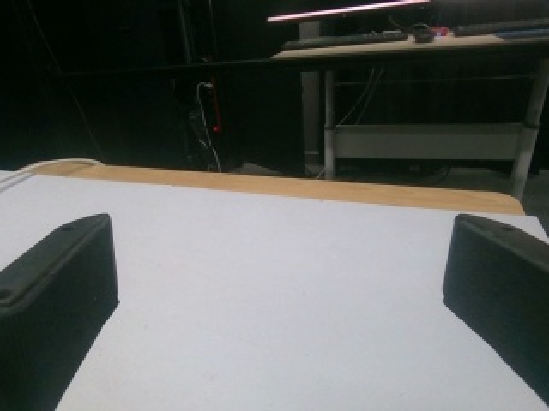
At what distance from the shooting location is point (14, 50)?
129.2 cm

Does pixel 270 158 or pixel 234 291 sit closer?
pixel 234 291

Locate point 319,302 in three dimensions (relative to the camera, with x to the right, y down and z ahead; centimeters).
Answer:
(3.3, 7.1, 27.8)

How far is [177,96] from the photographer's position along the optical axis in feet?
5.686

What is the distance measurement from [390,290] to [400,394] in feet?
0.292

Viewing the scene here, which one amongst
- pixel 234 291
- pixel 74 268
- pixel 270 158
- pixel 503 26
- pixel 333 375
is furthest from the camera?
pixel 270 158

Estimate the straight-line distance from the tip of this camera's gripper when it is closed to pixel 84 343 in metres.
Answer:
0.058

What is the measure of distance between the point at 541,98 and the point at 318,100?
0.964m

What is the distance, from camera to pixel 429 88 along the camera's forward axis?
6.814 feet

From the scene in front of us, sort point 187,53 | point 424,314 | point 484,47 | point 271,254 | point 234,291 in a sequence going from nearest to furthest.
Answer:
point 424,314, point 234,291, point 271,254, point 484,47, point 187,53

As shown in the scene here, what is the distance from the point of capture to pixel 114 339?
25.0 cm

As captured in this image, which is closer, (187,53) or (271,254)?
(271,254)

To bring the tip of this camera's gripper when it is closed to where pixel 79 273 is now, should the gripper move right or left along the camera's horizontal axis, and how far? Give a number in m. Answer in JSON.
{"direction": "left", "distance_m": 0.036}

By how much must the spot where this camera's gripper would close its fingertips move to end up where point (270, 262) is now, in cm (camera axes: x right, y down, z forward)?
(-0.2, 4.3, 21.2)

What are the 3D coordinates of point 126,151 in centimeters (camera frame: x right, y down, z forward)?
(-67.0, -24.4, 162.5)

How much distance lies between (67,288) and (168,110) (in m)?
1.736

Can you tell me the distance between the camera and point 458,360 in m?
0.228

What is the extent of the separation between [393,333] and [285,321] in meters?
0.070

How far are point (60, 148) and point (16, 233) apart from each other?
1.219 meters

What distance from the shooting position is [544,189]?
206.6cm

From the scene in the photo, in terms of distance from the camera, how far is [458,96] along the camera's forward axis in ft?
6.738

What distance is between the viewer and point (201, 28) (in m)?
2.061

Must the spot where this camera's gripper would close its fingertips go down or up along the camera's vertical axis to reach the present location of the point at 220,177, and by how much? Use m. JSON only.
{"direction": "up", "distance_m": 0.049}

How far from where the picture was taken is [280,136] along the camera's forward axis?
2.222 meters

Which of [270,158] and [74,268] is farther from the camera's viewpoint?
[270,158]

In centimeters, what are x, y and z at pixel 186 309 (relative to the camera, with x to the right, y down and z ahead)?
(-6.7, 7.8, 27.6)

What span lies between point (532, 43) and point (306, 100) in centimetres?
123.9
